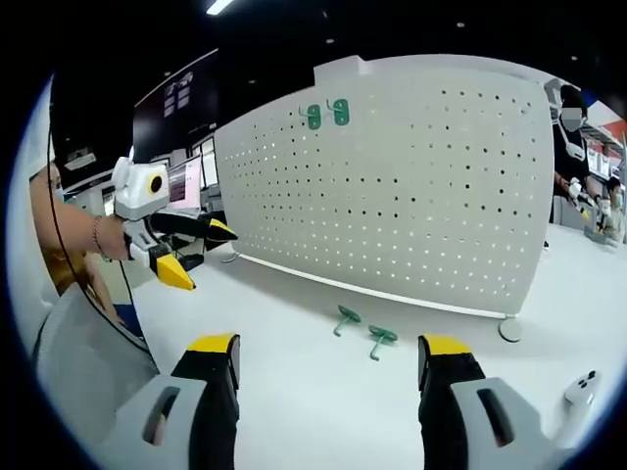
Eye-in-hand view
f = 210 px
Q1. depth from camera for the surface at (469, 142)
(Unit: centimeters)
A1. 19.7 cm

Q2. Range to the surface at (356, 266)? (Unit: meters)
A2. 0.368 m

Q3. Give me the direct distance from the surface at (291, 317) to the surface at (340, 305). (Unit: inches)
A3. 3.5 in

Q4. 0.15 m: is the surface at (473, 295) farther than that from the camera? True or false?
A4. true

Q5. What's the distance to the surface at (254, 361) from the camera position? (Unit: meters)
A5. 0.240 m

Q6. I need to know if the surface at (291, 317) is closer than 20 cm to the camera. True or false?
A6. false

